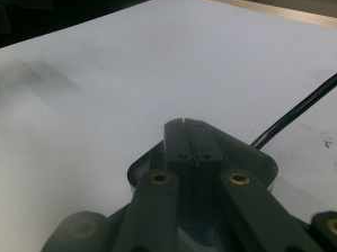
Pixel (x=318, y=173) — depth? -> 18.2 cm.
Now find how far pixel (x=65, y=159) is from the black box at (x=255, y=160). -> 16.4 cm.
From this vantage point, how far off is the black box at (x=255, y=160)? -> 12.1 cm.
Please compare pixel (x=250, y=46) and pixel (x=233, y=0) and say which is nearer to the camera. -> Pixel (x=250, y=46).
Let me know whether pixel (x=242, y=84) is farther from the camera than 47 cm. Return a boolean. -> False
